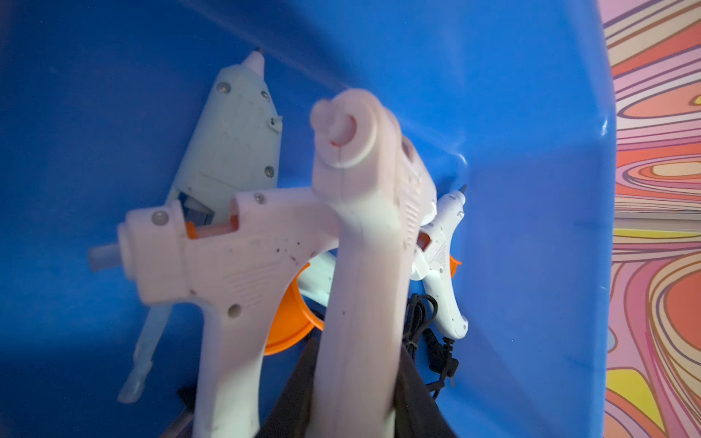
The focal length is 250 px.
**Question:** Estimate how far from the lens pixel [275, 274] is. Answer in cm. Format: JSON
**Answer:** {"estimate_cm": 9.9}

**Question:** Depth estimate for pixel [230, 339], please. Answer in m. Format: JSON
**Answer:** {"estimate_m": 0.089}

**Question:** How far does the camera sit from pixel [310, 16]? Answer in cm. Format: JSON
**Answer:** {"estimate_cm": 13.1}

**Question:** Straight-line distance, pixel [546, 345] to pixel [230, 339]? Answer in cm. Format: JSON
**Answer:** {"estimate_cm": 26.7}

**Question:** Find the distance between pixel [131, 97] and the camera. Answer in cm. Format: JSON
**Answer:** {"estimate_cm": 10.6}

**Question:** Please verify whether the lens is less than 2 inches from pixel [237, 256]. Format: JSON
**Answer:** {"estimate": false}

